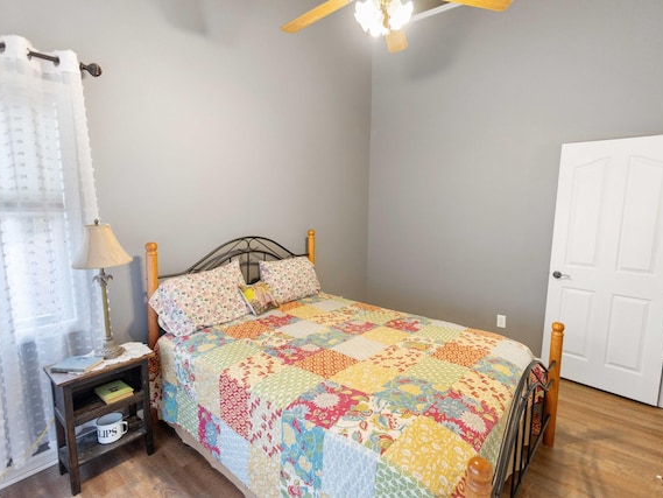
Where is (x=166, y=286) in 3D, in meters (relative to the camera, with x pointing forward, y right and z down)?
(2.37, -1.05, 0.24)

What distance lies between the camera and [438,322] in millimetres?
2517

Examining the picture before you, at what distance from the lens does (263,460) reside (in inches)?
66.2

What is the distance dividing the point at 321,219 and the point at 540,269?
2.07 meters

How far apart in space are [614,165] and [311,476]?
2936mm

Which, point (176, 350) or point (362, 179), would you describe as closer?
point (176, 350)

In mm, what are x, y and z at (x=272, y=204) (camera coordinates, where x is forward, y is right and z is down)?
(3252, -518, -389)

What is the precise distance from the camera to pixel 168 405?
226cm

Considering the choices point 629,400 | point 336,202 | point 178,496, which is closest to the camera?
point 178,496

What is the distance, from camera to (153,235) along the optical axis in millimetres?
2525

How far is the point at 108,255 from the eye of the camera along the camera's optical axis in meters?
1.94

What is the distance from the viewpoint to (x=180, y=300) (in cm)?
233

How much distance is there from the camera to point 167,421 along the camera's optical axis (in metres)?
2.31

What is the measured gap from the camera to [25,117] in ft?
6.09

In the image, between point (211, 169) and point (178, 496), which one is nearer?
point (178, 496)

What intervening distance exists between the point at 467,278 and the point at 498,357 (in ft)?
5.81

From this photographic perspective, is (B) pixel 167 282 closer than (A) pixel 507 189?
Yes

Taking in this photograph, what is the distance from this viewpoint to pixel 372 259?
4.36 metres

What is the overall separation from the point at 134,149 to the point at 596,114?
3.35 m

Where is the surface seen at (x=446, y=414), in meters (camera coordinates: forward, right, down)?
(1.45, 0.46, 0.66)

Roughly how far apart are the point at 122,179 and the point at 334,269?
7.26ft

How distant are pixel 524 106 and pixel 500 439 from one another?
109 inches

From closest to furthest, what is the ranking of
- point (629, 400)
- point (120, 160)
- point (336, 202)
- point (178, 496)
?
point (178, 496) < point (120, 160) < point (629, 400) < point (336, 202)
